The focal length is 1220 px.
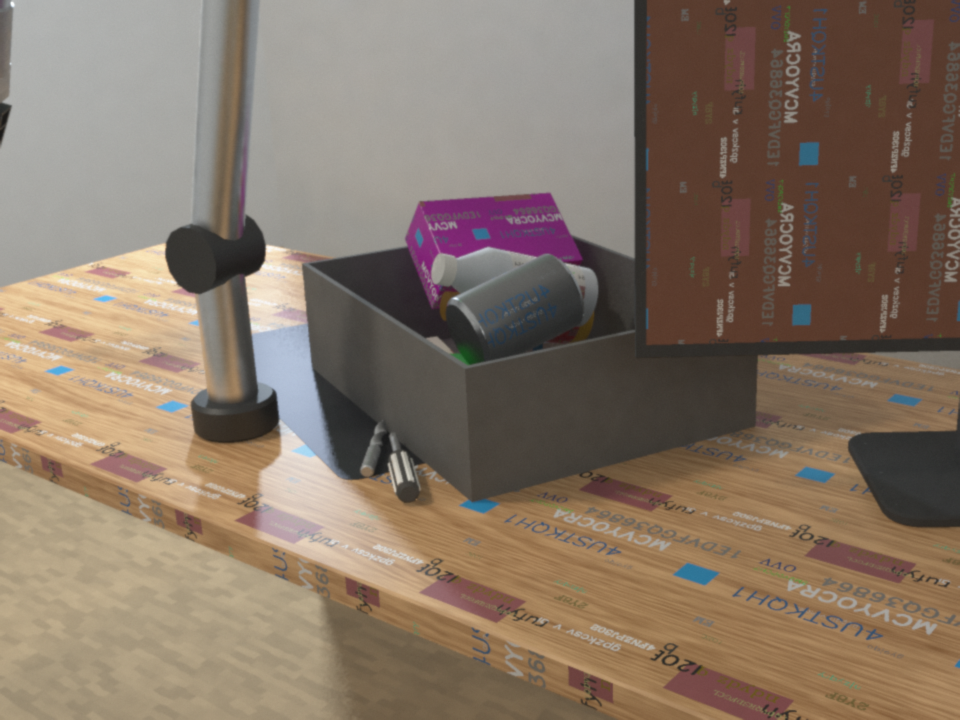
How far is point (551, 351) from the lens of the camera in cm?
102.3

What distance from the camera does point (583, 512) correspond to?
100.4cm

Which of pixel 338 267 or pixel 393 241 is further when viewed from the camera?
pixel 393 241

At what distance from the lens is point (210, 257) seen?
1.11 m

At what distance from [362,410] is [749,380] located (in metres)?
0.39

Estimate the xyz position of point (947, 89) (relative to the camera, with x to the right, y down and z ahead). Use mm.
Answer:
(351, -203, 917)

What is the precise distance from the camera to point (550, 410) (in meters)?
1.04

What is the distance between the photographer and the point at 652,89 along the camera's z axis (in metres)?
0.93

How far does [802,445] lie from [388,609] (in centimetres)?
42.8

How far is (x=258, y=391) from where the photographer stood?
1204mm

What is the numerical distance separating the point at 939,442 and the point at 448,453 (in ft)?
1.42

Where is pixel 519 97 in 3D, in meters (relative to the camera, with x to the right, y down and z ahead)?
(0.057, -0.377, 1.753)

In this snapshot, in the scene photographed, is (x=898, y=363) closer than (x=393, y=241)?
Yes

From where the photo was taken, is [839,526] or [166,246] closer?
[839,526]

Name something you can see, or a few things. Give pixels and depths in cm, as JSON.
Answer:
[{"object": "screwdriver", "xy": [403, 472], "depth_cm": 104.4}]

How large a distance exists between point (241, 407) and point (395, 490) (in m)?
0.22

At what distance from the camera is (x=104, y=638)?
7.255 ft

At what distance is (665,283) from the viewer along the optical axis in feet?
3.21
